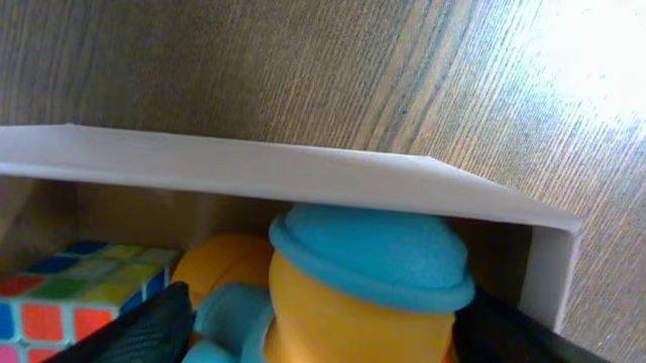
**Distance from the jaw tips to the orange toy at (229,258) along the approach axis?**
1.4 inches.

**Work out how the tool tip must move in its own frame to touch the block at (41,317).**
Left: 4.2 inches, down: 1.1 inches, forward: 0.7 inches.

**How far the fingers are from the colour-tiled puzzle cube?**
4.2 inches.

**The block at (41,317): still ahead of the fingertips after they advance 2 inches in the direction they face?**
No.

